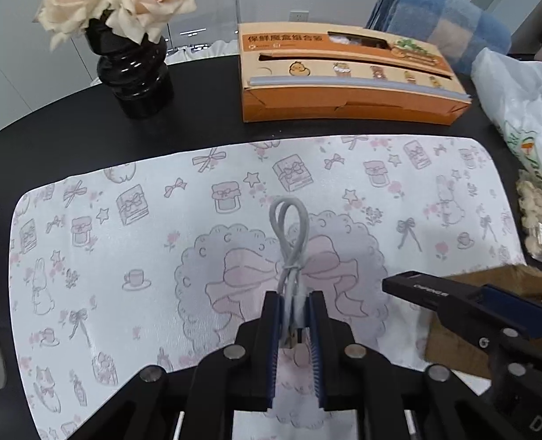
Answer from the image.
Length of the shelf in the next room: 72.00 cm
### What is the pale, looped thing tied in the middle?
It is a bundled cable.

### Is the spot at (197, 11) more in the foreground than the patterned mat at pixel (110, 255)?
No

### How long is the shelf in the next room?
72.00 cm

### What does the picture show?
A robot gripper is over a patterned mat on a dark table, with a bundled pale cable, a vase of flowers, boxes and plastic bags around.

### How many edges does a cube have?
A cube has 12 edges.

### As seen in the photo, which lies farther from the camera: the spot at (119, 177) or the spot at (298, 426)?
spot at (119, 177)

